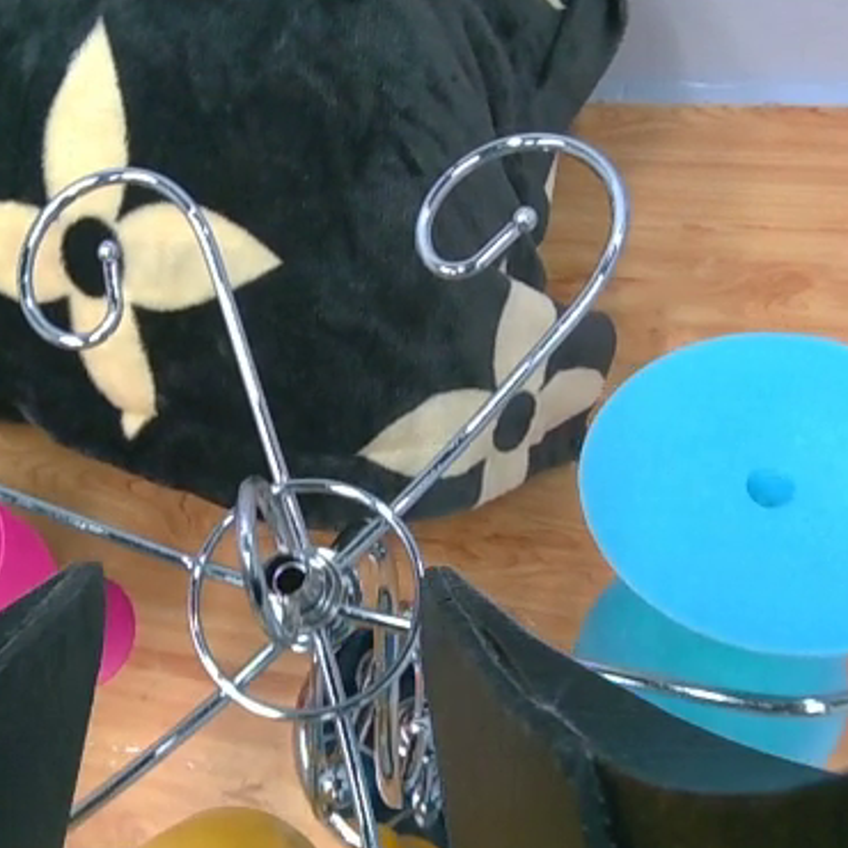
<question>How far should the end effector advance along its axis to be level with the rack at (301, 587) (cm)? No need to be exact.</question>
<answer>about 3cm</answer>
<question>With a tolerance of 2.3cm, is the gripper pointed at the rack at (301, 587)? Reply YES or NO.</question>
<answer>NO</answer>
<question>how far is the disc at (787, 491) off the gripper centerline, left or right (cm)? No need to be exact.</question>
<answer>right by 11cm</answer>
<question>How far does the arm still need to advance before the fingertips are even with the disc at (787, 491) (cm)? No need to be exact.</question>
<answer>about 3cm</answer>
